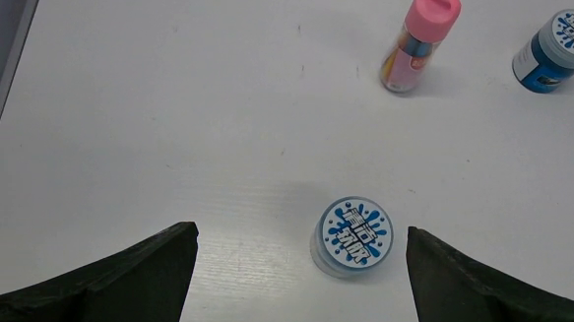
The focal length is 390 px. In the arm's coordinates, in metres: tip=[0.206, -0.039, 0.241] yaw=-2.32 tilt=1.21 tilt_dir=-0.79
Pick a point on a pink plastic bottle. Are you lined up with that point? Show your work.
Pink plastic bottle: pixel (436, 7)
Spot straight below the gripper: (279, 286)
Gap right in the picture ≈ 0.122 m
Gap up in the picture ≈ 0.226 m
Picture right, in the arm's axes = (cos(yaw), sin(yaw)) = (cos(-2.32), sin(-2.32)) = (-0.681, -0.732)
Picture up, in the arm's axes = (-sin(yaw), cos(yaw)) = (0.732, -0.681)
Move = gap right · picture right + gap up · picture up = 0.122 · (-0.681, -0.732) + 0.226 · (0.732, -0.681) = (0.082, -0.243) m
Goal = tip + move = (0.206, -0.039) + (0.082, -0.243) = (0.288, -0.282) m
Distance to move = √(0.082² + (-0.243)²) = 0.256 m
Lined up (within 0.02 m)? 0.256 ≥ 0.02, so no
